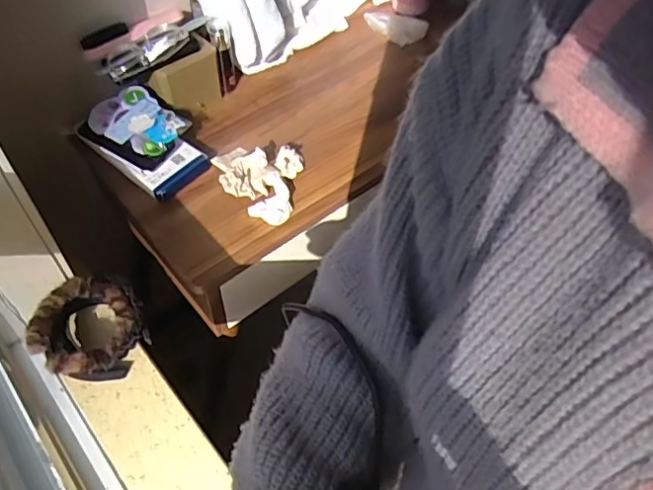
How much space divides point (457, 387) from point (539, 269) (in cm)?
6.8

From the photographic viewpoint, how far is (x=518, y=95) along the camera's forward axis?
22.0 centimetres

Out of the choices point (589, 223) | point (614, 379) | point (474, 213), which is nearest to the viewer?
point (614, 379)

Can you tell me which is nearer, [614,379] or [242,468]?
[614,379]

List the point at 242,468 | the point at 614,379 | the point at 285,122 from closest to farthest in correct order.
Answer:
1. the point at 614,379
2. the point at 242,468
3. the point at 285,122

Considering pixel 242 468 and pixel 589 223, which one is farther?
pixel 242 468

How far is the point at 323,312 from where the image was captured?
0.390 metres

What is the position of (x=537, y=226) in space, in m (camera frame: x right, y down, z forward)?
(0.079, -0.007, 0.213)

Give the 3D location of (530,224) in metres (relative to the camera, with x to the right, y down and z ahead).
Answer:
(0.076, -0.008, 0.215)

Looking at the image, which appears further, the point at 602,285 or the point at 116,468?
the point at 116,468

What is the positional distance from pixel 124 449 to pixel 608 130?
770 mm

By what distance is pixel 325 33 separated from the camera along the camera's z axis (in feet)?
3.909

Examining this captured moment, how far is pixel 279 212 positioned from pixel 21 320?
435mm

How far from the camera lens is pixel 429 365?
0.263 meters

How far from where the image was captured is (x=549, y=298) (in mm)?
215

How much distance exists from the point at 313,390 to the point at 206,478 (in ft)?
1.583

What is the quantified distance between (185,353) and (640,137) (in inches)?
52.49

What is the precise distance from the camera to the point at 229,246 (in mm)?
831

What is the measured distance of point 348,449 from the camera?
0.337 m

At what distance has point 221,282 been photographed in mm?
798

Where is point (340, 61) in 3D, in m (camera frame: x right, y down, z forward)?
(0.027, -0.375, 1.135)

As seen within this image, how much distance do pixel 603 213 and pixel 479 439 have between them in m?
0.105

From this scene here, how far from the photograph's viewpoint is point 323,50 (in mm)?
1156
